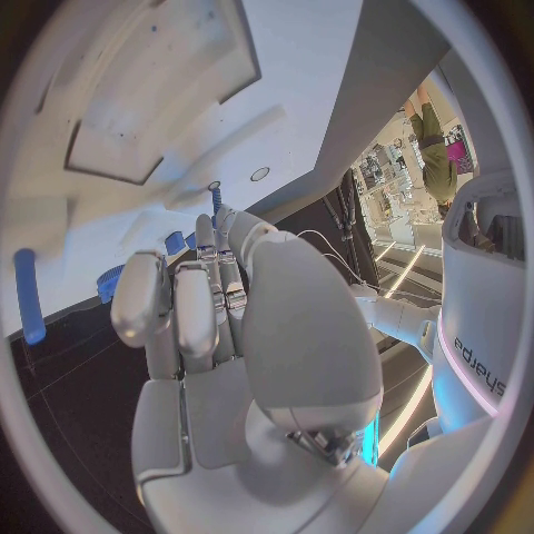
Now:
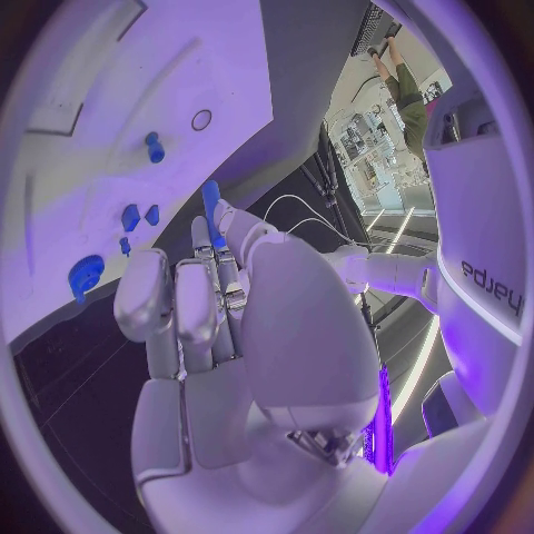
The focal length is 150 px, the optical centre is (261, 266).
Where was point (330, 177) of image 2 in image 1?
[349, 212]
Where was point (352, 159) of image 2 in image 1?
[368, 188]
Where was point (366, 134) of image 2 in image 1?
[385, 165]
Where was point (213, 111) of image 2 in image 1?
[271, 168]
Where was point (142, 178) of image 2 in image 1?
[194, 213]
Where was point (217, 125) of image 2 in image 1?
[269, 176]
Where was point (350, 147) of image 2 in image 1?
[369, 176]
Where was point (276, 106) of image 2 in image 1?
[319, 160]
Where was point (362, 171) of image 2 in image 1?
[377, 201]
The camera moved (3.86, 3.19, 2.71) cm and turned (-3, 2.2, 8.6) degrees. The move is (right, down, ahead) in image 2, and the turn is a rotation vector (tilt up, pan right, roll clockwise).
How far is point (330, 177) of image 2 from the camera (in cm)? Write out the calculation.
Same point in image 1: (349, 212)
Lens distortion: too large to triangulate
Depth by eye ≈ 57.3 cm
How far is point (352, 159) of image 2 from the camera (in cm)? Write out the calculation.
Same point in image 1: (368, 188)
Lens distortion: too large to triangulate
Depth by eye ≈ 264.1 cm
